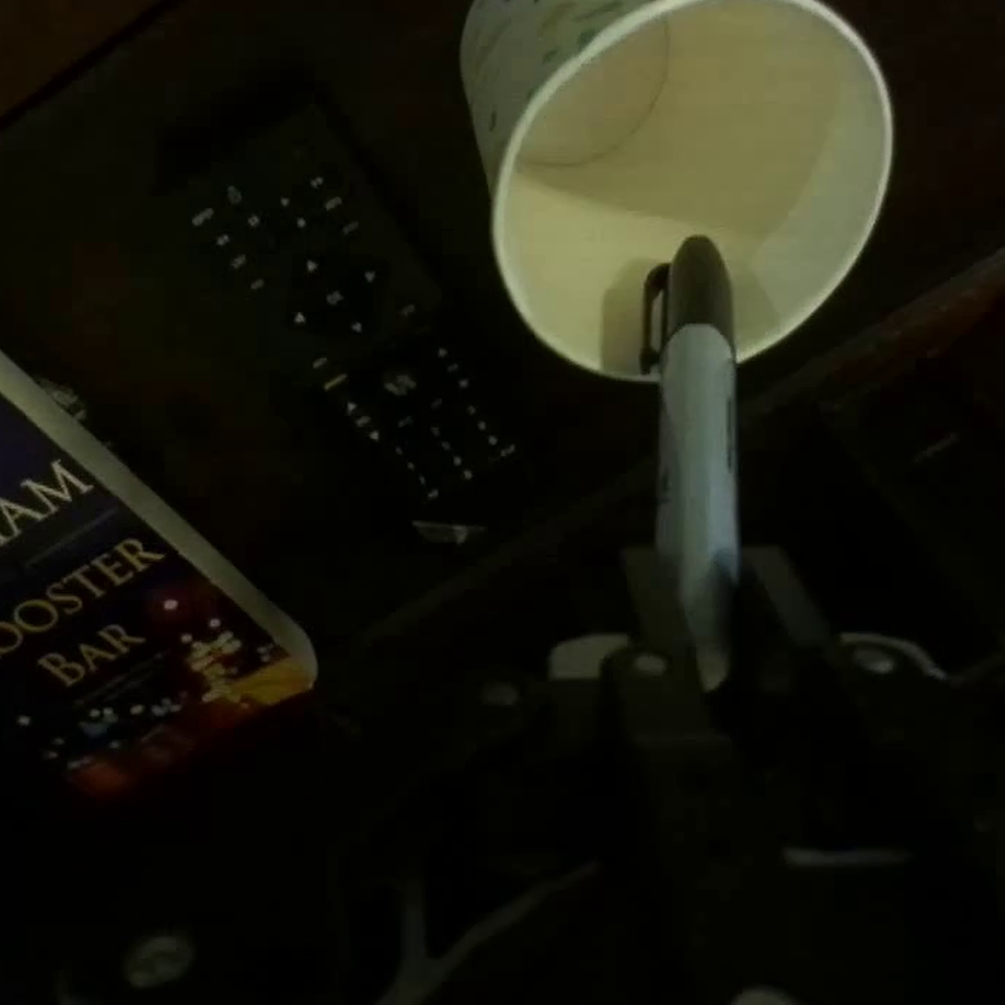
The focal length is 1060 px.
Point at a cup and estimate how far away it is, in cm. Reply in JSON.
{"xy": [675, 93], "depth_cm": 28.5}
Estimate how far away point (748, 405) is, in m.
0.404
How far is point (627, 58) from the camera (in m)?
0.282
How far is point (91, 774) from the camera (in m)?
0.414
